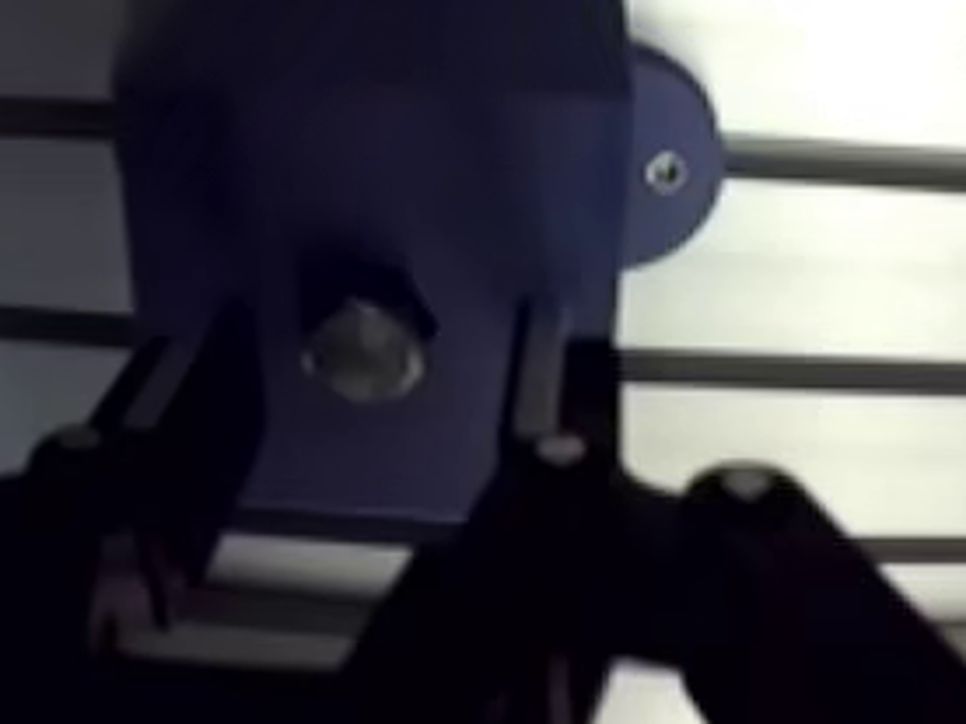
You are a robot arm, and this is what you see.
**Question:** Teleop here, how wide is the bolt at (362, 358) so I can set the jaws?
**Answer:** 17 mm

